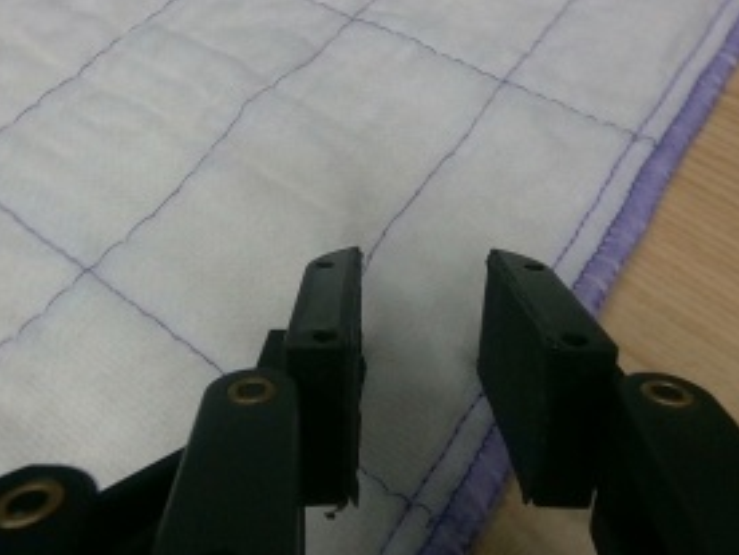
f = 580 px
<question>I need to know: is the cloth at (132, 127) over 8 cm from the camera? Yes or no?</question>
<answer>Yes.</answer>
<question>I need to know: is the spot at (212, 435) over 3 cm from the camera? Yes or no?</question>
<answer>Yes.</answer>
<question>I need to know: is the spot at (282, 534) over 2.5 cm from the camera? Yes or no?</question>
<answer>Yes.</answer>
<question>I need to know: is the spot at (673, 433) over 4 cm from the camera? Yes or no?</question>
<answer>Yes.</answer>
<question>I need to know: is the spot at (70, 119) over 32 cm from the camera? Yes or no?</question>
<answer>No.</answer>
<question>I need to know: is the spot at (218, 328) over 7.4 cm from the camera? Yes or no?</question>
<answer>Yes.</answer>
